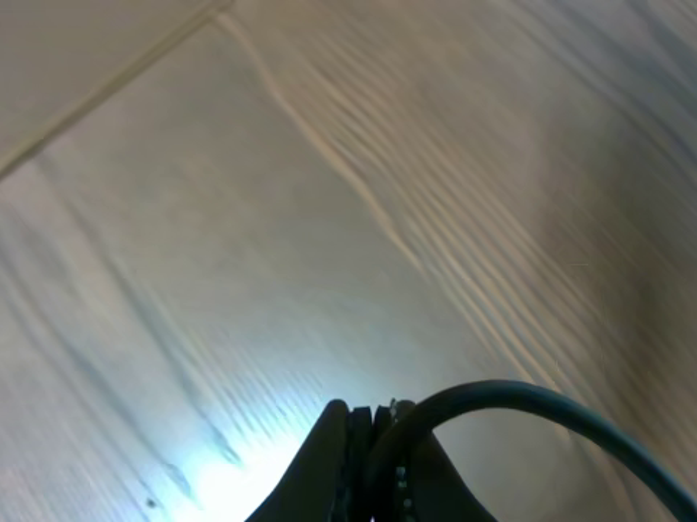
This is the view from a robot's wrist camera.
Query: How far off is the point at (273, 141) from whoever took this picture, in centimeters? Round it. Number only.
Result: 39
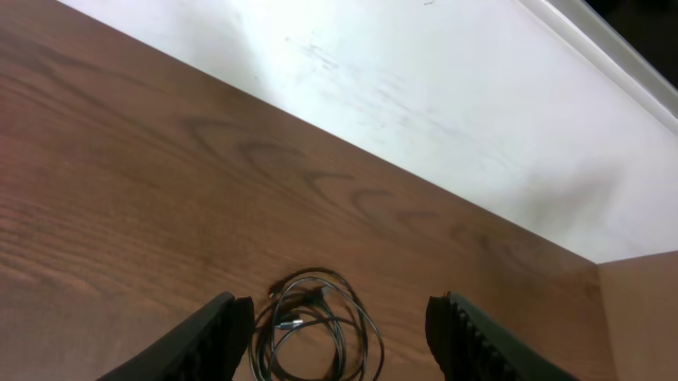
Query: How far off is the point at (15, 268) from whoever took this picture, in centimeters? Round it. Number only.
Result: 36
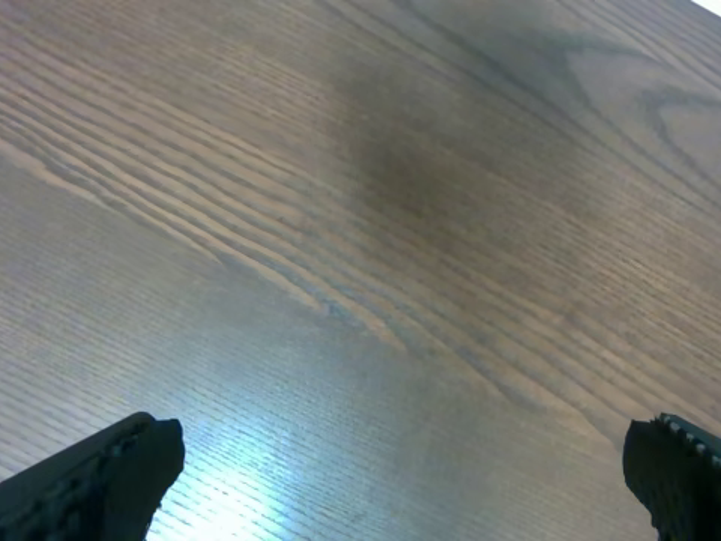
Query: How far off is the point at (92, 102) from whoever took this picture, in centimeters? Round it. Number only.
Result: 34
